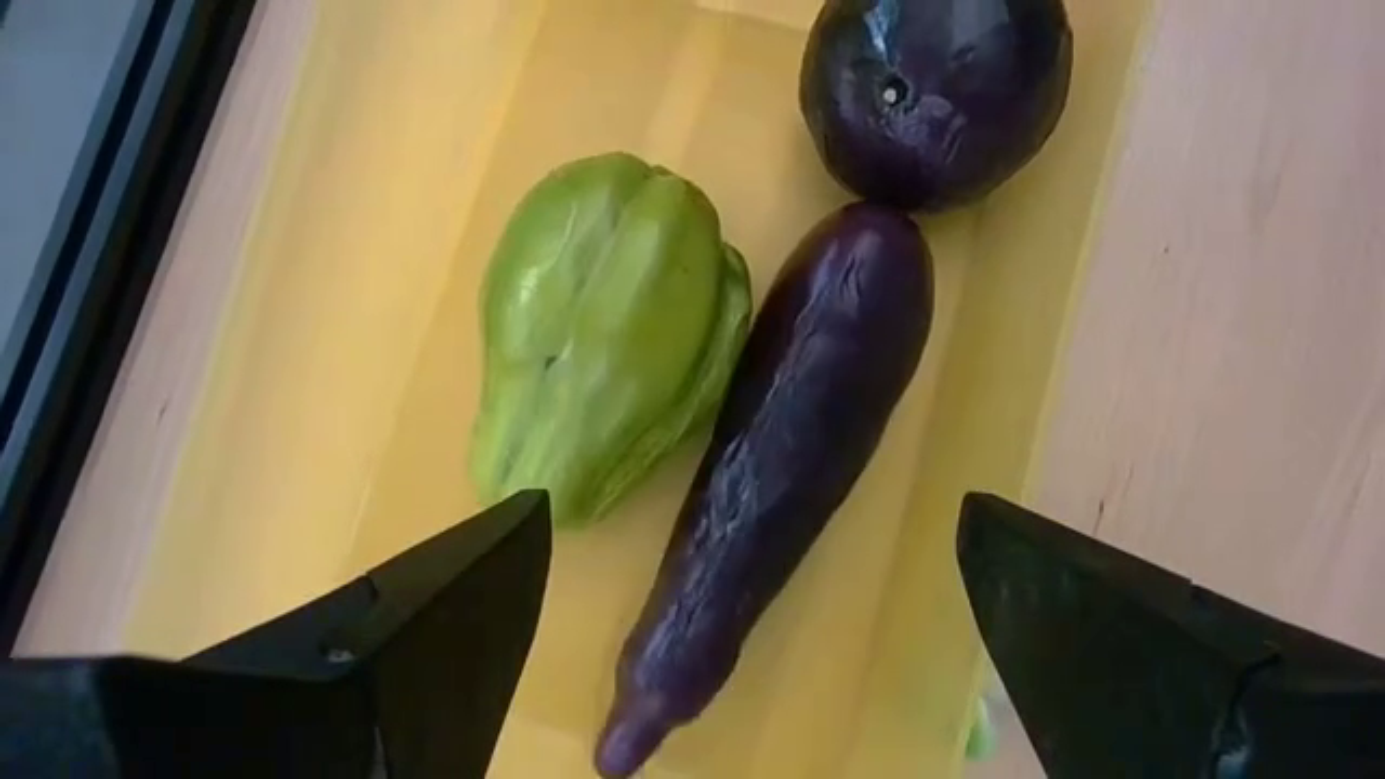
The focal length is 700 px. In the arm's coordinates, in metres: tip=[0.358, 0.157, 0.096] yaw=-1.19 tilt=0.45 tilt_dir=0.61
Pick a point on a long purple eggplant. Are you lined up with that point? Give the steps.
Long purple eggplant: pixel (790, 464)
Spot straight below the gripper: (769, 496)
Error right in the picture ≈ 0.006 m
Error up in the picture ≈ 0.009 m
Picture right, in the arm's axes = (cos(yaw), sin(yaw)) = (cos(-1.19), sin(-1.19)) = (0.372, -0.928)
Picture up, in the arm's axes = (-sin(yaw), cos(yaw)) = (0.928, 0.372)
Move = error right · picture right + error up · picture up = 0.006 · (0.372, -0.928) + 0.009 · (0.928, 0.372) = (0.011, -0.002) m
Goal = tip + move = (0.358, 0.157) + (0.011, -0.002) = (0.369, 0.155) m
Length of the move = √(0.011² + (-0.002)²) = 0.011 m
Lined up (within 0.02 m)? 0.011 < 0.02, so yes
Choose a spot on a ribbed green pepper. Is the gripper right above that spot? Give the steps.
Ribbed green pepper: pixel (609, 325)
Spot straight below the gripper: (769, 496)
Error right in the picture ≈ -0.036 m
Error up in the picture ≈ 0.041 m
Picture right, in the arm's axes = (cos(yaw), sin(yaw)) = (cos(-1.19), sin(-1.19)) = (0.372, -0.928)
Picture up, in the arm's axes = (-sin(yaw), cos(yaw)) = (0.928, 0.372)
Move = error right · picture right + error up · picture up = -0.036 · (0.372, -0.928) + 0.041 · (0.928, 0.372) = (0.025, 0.049) m
Goal = tip + move = (0.358, 0.157) + (0.025, 0.049) = (0.383, 0.206) m
Length of the move = √(0.025² + 0.049²) = 0.055 m
Lined up (within 0.02 m)? 0.055 ≥ 0.02, so no
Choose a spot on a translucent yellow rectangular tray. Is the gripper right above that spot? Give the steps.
Translucent yellow rectangular tray: pixel (327, 325)
Spot straight below the gripper: (769, 496)
Error right in the picture ≈ -0.145 m
Error up in the picture ≈ 0.055 m
Picture right, in the arm's axes = (cos(yaw), sin(yaw)) = (cos(-1.19), sin(-1.19)) = (0.372, -0.928)
Picture up, in the arm's axes = (-sin(yaw), cos(yaw)) = (0.928, 0.372)
Move = error right · picture right + error up · picture up = -0.145 · (0.372, -0.928) + 0.055 · (0.928, 0.372) = (-0.003, 0.155) m
Goal = tip + move = (0.358, 0.157) + (-0.003, 0.155) = (0.355, 0.312) m
Length of the move = √((-0.003)² + 0.155²) = 0.155 m
Lined up (within 0.02 m)? 0.155 ≥ 0.02, so no
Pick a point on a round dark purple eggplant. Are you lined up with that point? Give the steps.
Round dark purple eggplant: pixel (935, 94)
Spot straight below the gripper: (769, 496)
Error right in the picture ≈ 0.041 m
Error up in the picture ≈ 0.095 m
Picture right, in the arm's axes = (cos(yaw), sin(yaw)) = (cos(-1.19), sin(-1.19)) = (0.372, -0.928)
Picture up, in the arm's axes = (-sin(yaw), cos(yaw)) = (0.928, 0.372)
Move = error right · picture right + error up · picture up = 0.041 · (0.372, -0.928) + 0.095 · (0.928, 0.372) = (0.103, -0.003) m
Goal = tip + move = (0.358, 0.157) + (0.103, -0.003) = (0.461, 0.154) m
Length of the move = √(0.103² + (-0.003)²) = 0.103 m
Lined up (within 0.02 m)? 0.103 ≥ 0.02, so no
